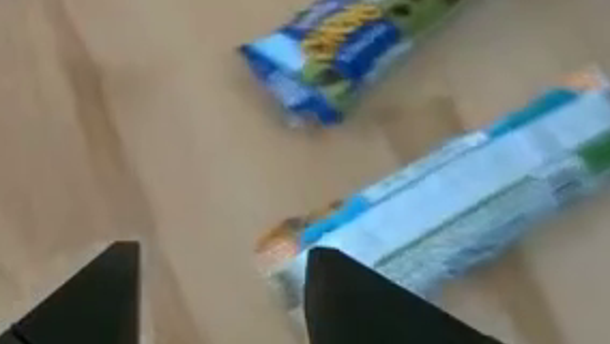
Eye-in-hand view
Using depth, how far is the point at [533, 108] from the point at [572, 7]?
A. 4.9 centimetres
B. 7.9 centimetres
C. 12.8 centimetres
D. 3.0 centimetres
B
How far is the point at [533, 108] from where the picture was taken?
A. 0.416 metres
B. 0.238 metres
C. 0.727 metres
B
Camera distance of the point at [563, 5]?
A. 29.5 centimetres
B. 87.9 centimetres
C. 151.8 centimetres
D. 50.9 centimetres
A
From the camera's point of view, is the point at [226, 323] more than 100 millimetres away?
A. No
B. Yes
B
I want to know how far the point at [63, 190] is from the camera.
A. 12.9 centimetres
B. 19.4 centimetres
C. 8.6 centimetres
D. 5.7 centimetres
B
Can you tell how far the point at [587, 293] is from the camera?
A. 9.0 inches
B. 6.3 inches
A
